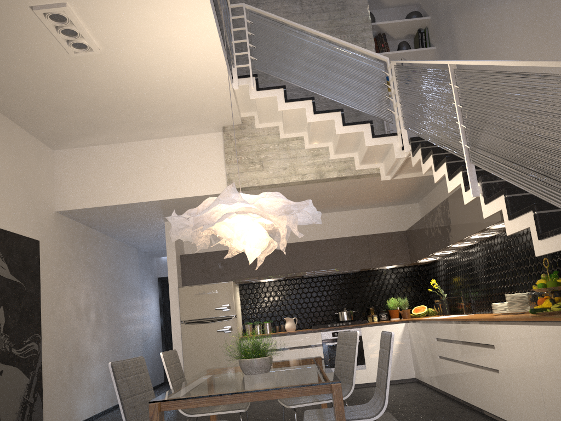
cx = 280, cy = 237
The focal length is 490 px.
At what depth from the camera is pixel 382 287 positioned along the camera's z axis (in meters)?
7.77

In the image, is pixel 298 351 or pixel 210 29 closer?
pixel 210 29

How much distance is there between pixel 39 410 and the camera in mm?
5259

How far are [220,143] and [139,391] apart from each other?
389 centimetres

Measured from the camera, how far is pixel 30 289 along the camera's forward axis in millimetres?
5340

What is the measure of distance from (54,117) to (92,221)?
1871mm

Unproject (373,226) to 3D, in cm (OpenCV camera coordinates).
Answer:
(153, -17, 796)

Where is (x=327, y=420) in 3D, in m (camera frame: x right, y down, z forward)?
(0.27, 1.05, 2.77)

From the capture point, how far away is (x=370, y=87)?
5220 millimetres

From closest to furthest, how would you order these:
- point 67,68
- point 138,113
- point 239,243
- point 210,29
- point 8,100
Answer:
point 239,243 → point 210,29 → point 67,68 → point 8,100 → point 138,113

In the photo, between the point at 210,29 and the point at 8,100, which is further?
the point at 8,100

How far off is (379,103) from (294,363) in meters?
2.95

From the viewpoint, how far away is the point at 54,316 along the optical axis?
5.88m

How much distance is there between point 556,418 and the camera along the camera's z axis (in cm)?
319

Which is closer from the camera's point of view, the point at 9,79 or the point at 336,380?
the point at 336,380

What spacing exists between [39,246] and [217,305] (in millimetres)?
2547

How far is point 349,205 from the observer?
7.66 meters

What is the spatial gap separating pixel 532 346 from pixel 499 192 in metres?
1.19

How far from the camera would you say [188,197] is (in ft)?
20.4

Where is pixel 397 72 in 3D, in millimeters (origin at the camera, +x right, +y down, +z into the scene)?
(1183, -1664, 4908)

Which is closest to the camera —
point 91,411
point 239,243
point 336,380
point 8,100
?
point 336,380

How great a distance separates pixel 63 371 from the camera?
19.5 ft

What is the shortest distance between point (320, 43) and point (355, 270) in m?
3.53
